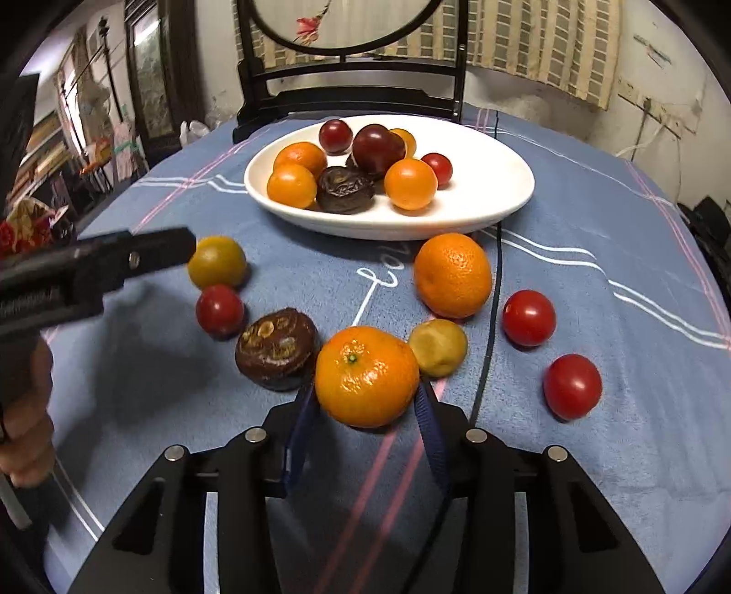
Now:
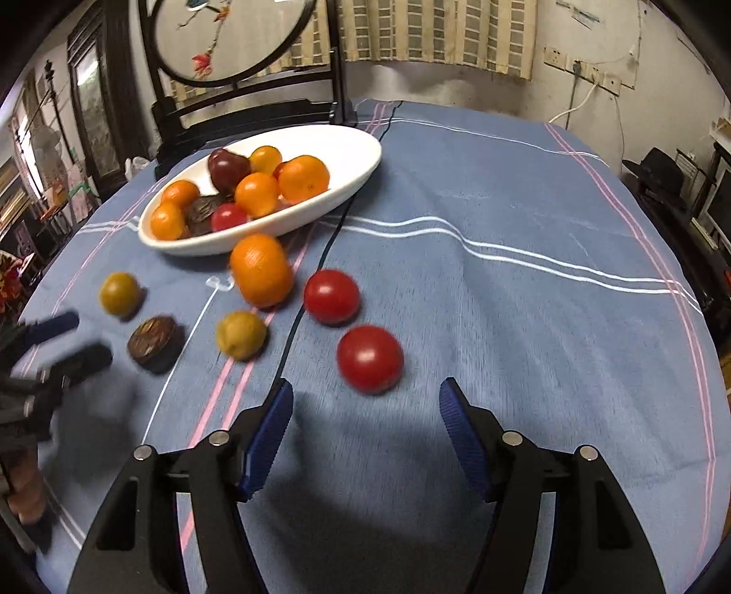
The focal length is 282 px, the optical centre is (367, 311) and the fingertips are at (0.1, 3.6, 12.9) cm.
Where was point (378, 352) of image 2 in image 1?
[588, 383]
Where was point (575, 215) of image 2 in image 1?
[664, 265]
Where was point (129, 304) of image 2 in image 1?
[229, 283]
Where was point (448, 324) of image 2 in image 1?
[614, 358]
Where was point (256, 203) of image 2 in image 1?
[414, 194]
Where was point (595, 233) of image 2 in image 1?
[679, 285]
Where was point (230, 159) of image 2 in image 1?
[384, 133]
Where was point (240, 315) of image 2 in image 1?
[448, 327]
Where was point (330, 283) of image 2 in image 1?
[535, 306]
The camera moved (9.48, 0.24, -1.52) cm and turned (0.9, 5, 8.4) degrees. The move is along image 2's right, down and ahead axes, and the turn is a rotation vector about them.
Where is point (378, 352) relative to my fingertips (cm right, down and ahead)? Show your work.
Match in image 1: (588, 383)
Lens distortion: too large to triangulate
Depth ≈ 12.0 cm
Right of the camera = (x − centre x) × depth ÷ focal length = (378 − 367) × 12.0 ÷ 282 = 0.5 cm
Down from the camera = (y − centre y) × depth ÷ focal length = (352 − 311) × 12.0 ÷ 282 = 1.7 cm
From the fingertips = (right, down, depth) − fingertips = (0.5, 1.7, 12.0) − (0.1, 3.6, 12.9) = (0.4, -1.9, -0.9) cm
Is that point where the fingertips would close? no
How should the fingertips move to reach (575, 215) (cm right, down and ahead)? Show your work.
Match in image 1: (664, 265)
Lens distortion: too large to triangulate
Depth ≈ 21.8 cm
Right of the camera ≈ 21.3 cm
Down from the camera ≈ -9.8 cm
From the fingertips = (right, down, depth) − fingertips = (21.3, -9.8, 21.8) − (0.1, 3.6, 12.9) = (21.2, -13.4, 8.9) cm
Is that point where the fingertips would close? no
